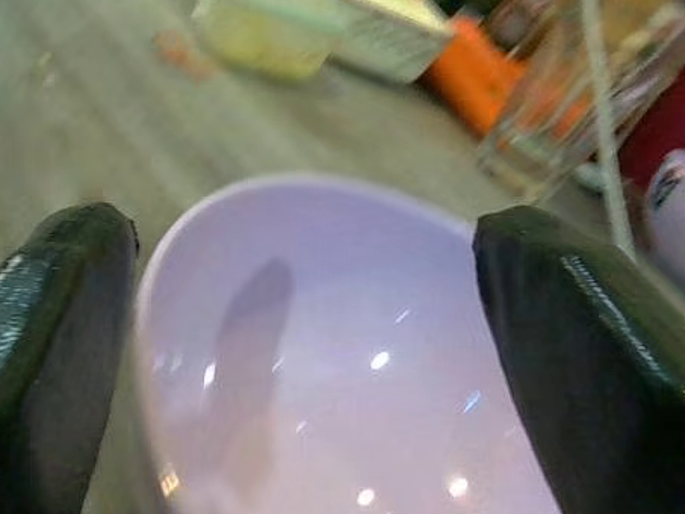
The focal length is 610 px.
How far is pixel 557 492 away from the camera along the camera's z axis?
0.08 meters

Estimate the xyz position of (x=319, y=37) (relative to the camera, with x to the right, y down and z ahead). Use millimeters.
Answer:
(-14, -133, 360)

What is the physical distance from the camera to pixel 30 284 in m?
0.07

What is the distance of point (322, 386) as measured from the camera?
0.18 meters

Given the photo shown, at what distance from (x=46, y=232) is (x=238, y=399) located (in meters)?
0.10

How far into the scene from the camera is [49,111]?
222 millimetres

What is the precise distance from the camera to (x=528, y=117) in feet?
1.41

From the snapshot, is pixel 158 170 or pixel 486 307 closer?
pixel 486 307

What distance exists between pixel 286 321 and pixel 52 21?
196 mm

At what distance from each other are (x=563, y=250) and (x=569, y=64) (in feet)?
1.23

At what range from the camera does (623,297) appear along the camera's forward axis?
7.0 cm

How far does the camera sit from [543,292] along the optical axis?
0.08 meters

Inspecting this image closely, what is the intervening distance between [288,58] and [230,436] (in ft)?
0.86

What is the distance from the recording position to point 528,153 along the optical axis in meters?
0.42

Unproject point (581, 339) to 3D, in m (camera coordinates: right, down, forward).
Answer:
(0.027, 0.009, 0.073)

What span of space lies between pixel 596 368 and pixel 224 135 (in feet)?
0.74

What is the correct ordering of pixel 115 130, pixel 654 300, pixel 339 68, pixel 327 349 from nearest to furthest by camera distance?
pixel 654 300 → pixel 327 349 → pixel 115 130 → pixel 339 68

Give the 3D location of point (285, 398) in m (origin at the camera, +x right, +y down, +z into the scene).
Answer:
(-0.016, 0.039, 0.173)

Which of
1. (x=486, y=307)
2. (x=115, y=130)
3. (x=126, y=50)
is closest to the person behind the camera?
(x=486, y=307)

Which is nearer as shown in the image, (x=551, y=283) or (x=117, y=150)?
(x=551, y=283)

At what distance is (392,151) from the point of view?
35.2 cm

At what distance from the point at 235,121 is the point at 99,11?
0.336 ft

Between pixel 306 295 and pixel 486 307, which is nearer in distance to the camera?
pixel 486 307
